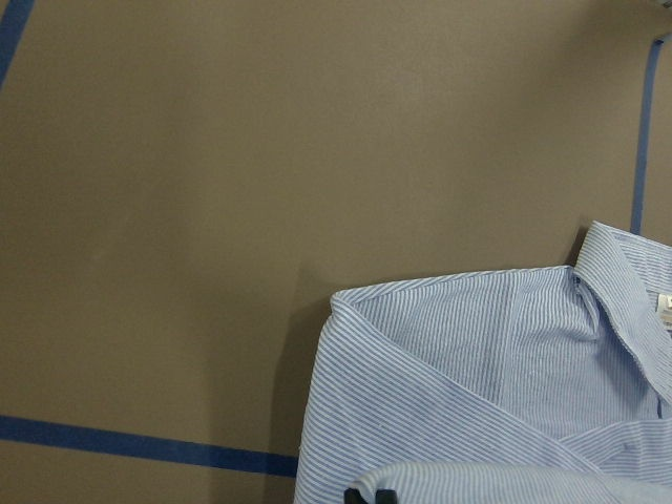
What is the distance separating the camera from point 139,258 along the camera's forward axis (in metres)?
0.234

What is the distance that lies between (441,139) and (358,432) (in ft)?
0.582

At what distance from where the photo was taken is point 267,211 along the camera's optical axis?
25.8 cm

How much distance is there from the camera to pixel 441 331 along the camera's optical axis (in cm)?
28.5

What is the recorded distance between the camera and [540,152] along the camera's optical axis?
32.5 cm

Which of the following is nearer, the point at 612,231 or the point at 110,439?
the point at 110,439

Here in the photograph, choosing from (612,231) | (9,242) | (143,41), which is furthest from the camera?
(612,231)

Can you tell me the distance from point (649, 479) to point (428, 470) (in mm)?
208

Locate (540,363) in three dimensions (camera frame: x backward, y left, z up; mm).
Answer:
(-297, -124, -66)

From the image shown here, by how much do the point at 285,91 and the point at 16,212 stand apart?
144 mm

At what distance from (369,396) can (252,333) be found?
6.7cm

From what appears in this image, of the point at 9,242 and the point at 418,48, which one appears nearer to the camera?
the point at 9,242

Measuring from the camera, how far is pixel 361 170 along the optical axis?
0.915ft

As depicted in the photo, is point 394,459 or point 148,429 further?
point 394,459

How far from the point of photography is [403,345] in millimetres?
272

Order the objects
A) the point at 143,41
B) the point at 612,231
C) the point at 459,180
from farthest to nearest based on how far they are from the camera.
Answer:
1. the point at 612,231
2. the point at 459,180
3. the point at 143,41

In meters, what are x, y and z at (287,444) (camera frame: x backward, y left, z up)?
(-0.247, 0.025, -0.096)

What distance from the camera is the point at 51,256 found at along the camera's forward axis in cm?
22.1

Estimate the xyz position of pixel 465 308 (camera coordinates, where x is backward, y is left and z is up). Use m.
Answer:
(-0.289, -0.076, -0.031)

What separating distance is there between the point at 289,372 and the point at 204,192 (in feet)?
0.333

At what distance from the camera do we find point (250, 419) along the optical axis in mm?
243

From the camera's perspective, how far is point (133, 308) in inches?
9.08

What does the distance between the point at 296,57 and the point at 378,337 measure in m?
0.161
